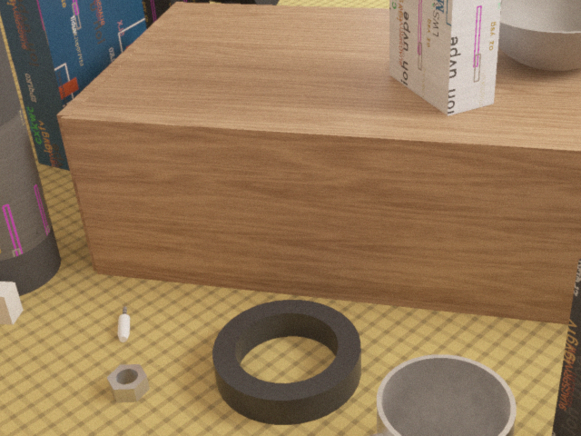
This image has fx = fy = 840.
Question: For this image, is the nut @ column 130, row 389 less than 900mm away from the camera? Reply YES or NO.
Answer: YES

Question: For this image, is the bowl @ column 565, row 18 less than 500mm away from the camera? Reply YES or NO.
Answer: NO

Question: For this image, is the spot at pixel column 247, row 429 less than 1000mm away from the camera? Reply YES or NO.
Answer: YES

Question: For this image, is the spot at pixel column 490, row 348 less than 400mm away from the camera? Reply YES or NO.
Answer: NO

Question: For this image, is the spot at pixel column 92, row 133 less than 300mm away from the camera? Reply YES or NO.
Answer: NO

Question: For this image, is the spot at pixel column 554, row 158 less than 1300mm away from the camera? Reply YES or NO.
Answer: YES

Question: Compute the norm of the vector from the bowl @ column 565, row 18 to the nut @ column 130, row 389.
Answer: 480mm

